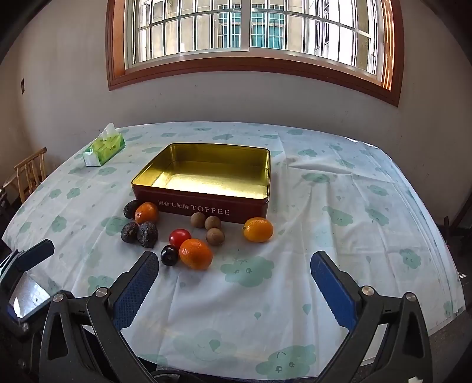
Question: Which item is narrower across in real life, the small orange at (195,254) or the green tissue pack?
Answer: the small orange

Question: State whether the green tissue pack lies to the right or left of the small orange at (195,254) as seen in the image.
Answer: left

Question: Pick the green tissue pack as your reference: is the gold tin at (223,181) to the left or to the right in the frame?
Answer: right

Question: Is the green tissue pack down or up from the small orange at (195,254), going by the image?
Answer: up

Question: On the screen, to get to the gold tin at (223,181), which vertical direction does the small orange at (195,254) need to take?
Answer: up

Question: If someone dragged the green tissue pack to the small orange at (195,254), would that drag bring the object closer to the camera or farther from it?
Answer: closer

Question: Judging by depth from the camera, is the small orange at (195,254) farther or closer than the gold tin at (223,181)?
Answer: closer

